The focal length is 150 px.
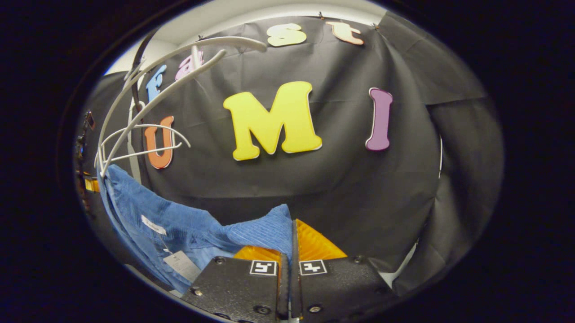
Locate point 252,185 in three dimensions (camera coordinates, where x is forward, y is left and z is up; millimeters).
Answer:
(572, 147, -94)

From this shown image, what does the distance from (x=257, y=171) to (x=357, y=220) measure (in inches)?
20.39

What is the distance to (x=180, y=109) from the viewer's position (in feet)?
1.66

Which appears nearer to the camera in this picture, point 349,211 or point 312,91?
point 312,91

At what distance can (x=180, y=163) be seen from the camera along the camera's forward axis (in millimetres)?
573

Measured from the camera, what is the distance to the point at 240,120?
521 millimetres

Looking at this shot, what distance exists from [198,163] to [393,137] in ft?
2.86

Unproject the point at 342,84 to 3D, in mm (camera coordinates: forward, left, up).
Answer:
(447, -211, 353)

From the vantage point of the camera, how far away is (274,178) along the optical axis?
0.56 m

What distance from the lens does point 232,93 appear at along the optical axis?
48.9 centimetres

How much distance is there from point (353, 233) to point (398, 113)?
0.67 m

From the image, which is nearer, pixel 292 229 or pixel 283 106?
pixel 292 229

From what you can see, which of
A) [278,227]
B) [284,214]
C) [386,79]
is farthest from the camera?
[386,79]

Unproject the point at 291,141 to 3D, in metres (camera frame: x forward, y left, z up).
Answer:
(0.521, -0.011, 0.097)

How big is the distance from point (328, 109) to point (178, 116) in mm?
689

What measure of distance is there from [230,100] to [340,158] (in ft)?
1.68

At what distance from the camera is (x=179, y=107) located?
506 mm

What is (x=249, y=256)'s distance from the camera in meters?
0.07

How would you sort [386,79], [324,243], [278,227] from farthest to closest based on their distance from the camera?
1. [386,79]
2. [278,227]
3. [324,243]

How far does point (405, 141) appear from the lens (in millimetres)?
472

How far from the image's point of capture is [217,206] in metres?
0.59

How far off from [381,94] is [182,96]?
36.36 inches

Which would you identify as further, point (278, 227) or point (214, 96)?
point (214, 96)
